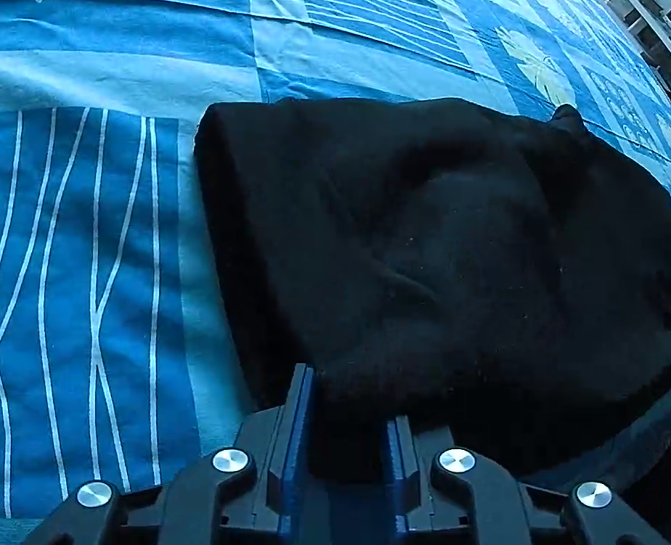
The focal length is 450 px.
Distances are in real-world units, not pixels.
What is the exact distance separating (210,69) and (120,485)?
188 millimetres

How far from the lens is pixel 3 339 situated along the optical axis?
0.116 metres

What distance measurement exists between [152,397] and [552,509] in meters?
0.118

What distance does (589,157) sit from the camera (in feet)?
1.006

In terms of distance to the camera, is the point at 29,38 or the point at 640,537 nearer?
the point at 640,537

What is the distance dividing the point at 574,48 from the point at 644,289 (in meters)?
0.435

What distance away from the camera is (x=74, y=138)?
0.502 ft

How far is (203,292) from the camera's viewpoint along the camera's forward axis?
156 mm

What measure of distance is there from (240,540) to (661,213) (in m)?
0.432

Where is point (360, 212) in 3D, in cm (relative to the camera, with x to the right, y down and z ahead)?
(1.0, -2.3, 17.3)

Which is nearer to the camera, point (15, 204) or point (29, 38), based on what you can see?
point (15, 204)

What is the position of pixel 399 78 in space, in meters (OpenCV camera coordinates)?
(0.040, -0.124, 0.266)

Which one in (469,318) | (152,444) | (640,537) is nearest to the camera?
(640,537)

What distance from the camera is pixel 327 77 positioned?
9.29 inches

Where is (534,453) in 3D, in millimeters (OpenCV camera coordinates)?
(87, 80, 171)

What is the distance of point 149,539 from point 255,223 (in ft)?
0.353

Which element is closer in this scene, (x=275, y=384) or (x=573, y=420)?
(x=275, y=384)

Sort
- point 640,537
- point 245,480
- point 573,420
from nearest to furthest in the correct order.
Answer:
point 640,537
point 245,480
point 573,420

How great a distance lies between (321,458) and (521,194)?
15.9cm

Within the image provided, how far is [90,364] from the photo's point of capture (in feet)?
0.419

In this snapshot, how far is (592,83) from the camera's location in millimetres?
491

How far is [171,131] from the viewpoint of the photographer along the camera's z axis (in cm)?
17.5

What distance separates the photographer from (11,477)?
9.8 cm
